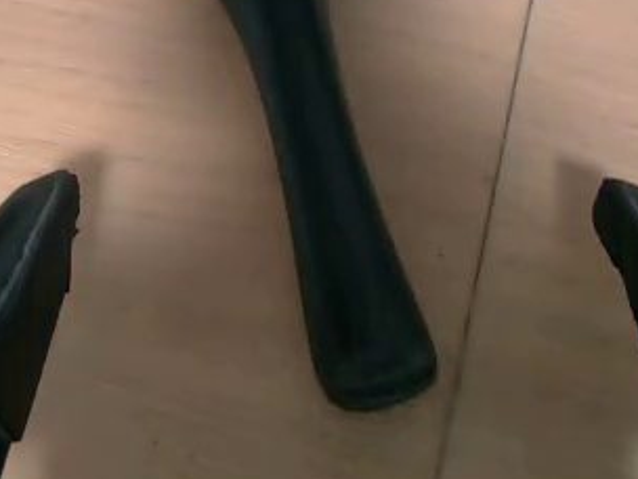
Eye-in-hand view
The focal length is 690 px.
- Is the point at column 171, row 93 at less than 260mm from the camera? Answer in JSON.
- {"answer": true}
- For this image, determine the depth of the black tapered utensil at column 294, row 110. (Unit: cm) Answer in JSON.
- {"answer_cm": 13.9}
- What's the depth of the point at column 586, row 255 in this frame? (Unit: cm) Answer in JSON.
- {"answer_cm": 14.7}
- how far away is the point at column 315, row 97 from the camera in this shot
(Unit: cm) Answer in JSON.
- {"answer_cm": 13.9}
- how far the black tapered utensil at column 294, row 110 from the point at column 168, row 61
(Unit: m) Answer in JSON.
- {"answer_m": 0.034}
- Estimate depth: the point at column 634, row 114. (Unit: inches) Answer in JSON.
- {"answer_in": 6.0}
